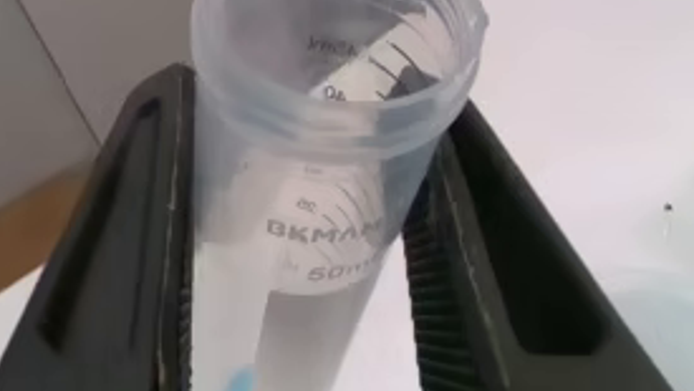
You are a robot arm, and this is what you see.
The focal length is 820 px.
Question: Need depth of point (x=518, y=250) from the camera. (in centimeters) No need to be exact. Number only.
Answer: 9

Question: Camera distance of point (x=405, y=185)? (in centimeters) No need to be exact. Number only.
Answer: 10

Question: what depth is point (x=102, y=92) at
(in centimeters) No need to be exact. Number only.
Answer: 129

Question: Point (x=513, y=261) — depth? (in centimeters) No need to be exact. Number only.
Answer: 9

Question: Measure how much further back point (x=533, y=64) is relative to point (x=314, y=132). (in centimeters) No need to be exact. Number only.
Answer: 39

Question: how far point (x=518, y=250) from point (x=102, y=92)
(in centimeters) No need to be exact. Number only.
Answer: 128

Question: depth from camera for point (x=299, y=273)
(in centimeters) No need to be exact. Number only.
Answer: 11

Question: Now find how far point (x=314, y=132) is from point (x=299, y=273). (in centimeters) No need to be exact. Number only.
Answer: 3

